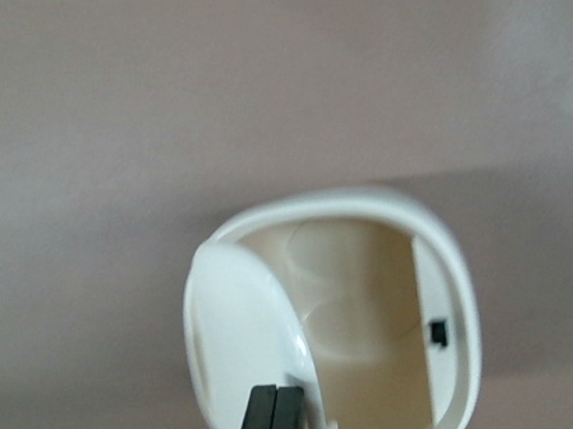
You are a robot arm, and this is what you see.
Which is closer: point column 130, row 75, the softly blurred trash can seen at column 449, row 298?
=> The softly blurred trash can seen at column 449, row 298 is closer.
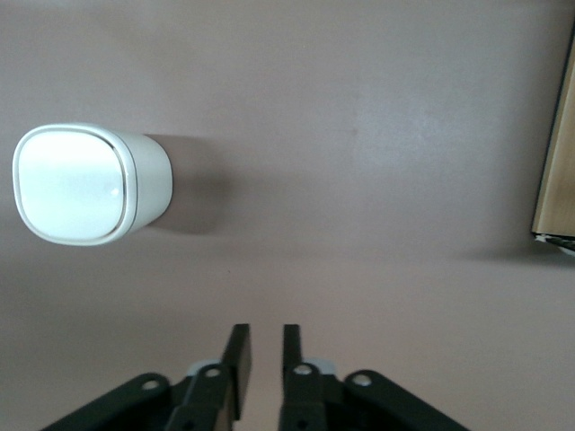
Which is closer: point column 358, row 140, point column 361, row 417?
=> Point column 361, row 417 is closer.
